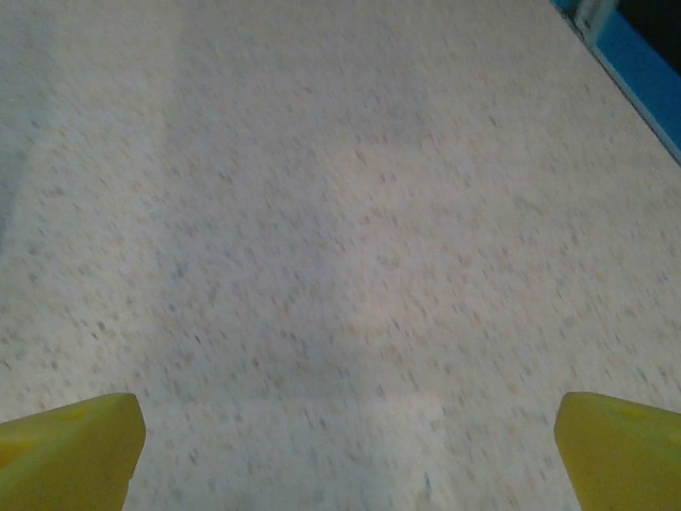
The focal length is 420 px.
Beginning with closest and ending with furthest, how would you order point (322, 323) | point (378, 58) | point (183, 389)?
1. point (183, 389)
2. point (322, 323)
3. point (378, 58)

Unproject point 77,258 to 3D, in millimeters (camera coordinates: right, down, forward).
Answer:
(-140, -1, 219)

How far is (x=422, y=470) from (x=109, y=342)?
150 mm

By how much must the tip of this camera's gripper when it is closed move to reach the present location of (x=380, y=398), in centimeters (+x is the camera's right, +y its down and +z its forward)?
(1.5, 2.5, 8.7)

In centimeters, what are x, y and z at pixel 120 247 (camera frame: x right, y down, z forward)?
(-12.0, -0.7, 22.4)

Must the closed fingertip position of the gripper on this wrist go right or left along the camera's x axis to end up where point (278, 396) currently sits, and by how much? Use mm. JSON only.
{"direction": "left", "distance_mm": 29}

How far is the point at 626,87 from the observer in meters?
0.389

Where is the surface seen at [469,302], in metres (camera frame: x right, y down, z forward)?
(0.064, 0.022, 0.209)

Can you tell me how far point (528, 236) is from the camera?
0.234m

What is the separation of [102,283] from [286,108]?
172mm

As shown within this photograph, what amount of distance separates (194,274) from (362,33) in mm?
273

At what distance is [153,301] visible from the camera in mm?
205

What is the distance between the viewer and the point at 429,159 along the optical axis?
0.888 feet

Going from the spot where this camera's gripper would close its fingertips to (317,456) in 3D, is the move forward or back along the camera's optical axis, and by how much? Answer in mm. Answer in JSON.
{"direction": "forward", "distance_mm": 73}

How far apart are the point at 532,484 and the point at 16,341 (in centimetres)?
23.3

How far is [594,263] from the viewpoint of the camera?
0.224m

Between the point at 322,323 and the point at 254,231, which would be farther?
the point at 254,231

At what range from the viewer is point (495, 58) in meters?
0.347

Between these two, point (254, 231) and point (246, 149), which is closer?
point (254, 231)

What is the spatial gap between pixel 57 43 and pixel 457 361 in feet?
1.313

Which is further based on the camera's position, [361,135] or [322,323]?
[361,135]

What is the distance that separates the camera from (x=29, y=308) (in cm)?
20.1

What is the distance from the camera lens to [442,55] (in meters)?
0.348

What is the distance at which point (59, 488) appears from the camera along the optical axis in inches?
2.73

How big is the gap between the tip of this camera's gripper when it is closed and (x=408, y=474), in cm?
8.9

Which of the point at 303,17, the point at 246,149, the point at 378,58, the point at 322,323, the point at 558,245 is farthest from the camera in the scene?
the point at 303,17

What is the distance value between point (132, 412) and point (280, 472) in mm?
89
